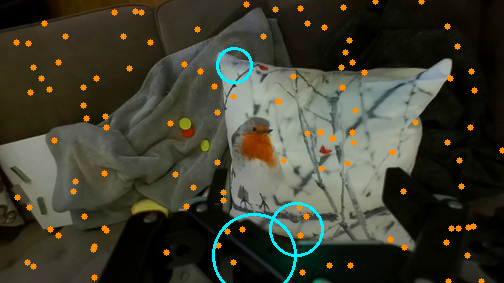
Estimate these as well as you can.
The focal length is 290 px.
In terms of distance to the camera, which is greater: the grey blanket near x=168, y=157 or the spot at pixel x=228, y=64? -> The grey blanket near x=168, y=157.
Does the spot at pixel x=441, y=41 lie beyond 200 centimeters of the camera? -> No.
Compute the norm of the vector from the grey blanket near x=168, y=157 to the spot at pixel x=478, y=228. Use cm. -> 74.1 centimeters.
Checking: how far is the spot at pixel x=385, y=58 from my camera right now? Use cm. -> 66.3 centimeters.
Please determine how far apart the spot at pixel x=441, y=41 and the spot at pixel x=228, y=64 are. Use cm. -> 46.2 centimeters.
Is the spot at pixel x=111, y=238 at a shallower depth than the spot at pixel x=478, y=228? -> No.
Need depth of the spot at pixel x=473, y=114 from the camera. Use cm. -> 68.0 centimeters.
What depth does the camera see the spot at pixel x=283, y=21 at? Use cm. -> 70.1 centimeters.
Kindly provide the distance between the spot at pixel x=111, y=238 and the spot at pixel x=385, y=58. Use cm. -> 88.5 centimeters.
